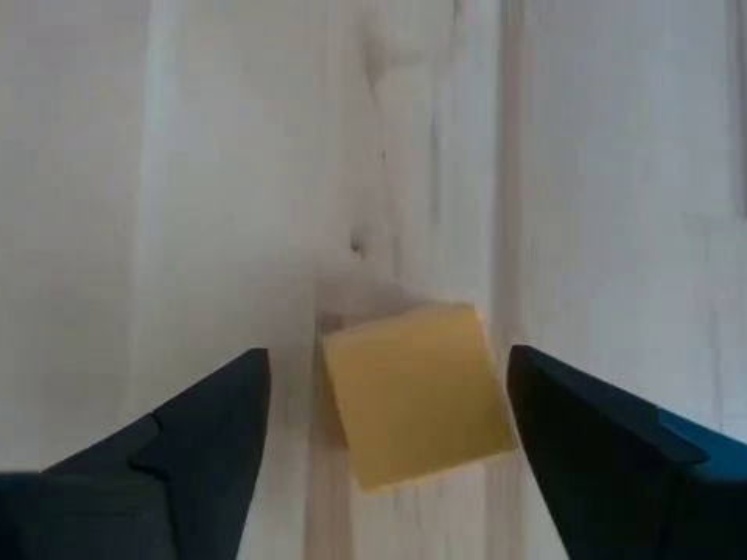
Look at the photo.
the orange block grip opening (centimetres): 3
